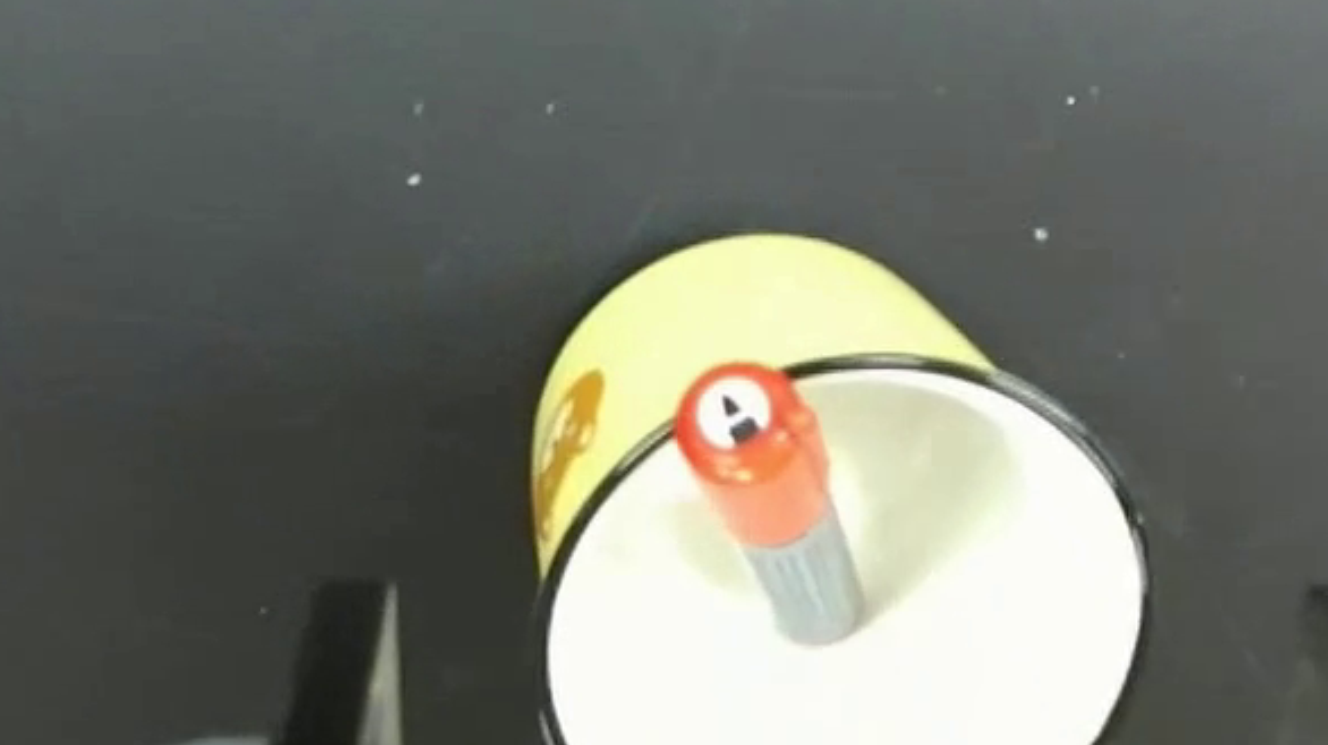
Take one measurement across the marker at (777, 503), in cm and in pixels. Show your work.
True span ≈ 1.7 cm
Endpoints: (727, 531), (830, 474)
Span in the image = √((830 - 727)² + (531 - 474)²) = 118 px
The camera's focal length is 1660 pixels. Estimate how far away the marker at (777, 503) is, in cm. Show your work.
Distance from the camera = focal length × true span / span in the image = 1660 × 1.7 / 118 = 23.9 cm
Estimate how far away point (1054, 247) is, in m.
0.33
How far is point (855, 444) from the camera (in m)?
0.25
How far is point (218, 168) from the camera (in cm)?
31.1
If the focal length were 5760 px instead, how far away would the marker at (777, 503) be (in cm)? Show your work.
Distance from the camera = focal length × true span / span in the image = 5760 × 1.7 / 118 = 83.0 cm
